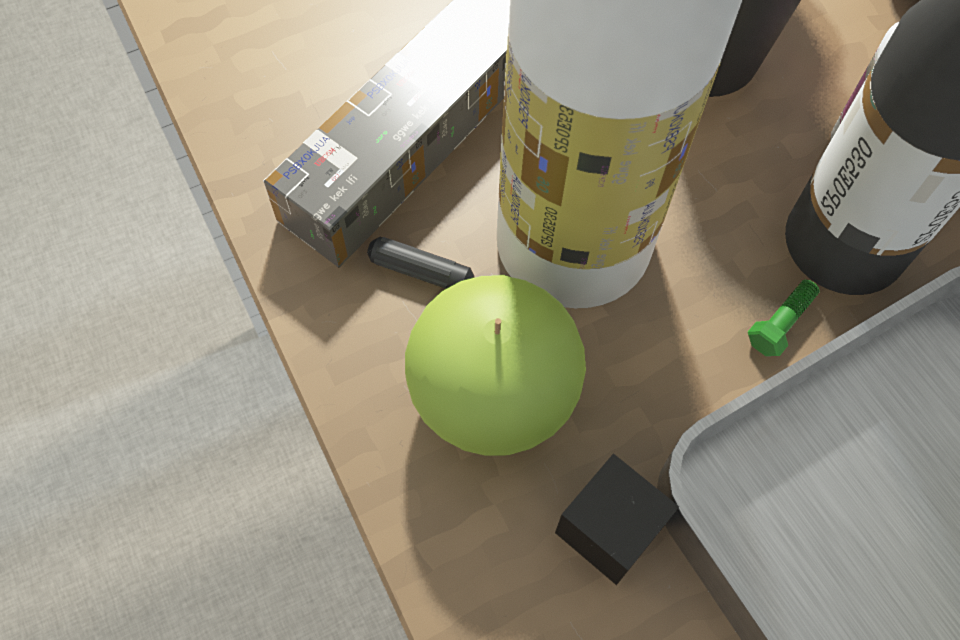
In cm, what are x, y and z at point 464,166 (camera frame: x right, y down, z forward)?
(-0.8, -7.7, 50.9)

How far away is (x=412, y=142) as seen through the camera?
1.538 ft

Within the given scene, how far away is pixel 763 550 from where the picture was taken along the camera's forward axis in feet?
1.40

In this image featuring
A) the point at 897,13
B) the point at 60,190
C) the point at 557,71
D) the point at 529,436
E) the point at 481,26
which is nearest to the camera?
the point at 557,71

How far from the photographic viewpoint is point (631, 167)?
0.37 metres

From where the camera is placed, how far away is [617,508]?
404 millimetres

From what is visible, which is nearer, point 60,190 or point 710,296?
point 710,296

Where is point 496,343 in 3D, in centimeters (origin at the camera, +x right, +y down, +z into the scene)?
(0.6, 0.9, 39.3)

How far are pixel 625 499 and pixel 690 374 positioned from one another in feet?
0.28

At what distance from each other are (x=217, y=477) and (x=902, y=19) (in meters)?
1.20

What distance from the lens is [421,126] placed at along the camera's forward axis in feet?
1.55

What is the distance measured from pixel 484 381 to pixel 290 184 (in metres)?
0.14

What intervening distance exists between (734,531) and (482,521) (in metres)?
0.11

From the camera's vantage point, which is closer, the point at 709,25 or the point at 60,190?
the point at 709,25

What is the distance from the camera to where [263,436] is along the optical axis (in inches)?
56.18

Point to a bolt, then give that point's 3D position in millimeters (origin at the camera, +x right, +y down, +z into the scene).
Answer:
(782, 321), at (138, 1, 462)

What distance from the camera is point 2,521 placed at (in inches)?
54.04

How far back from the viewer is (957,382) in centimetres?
46.1
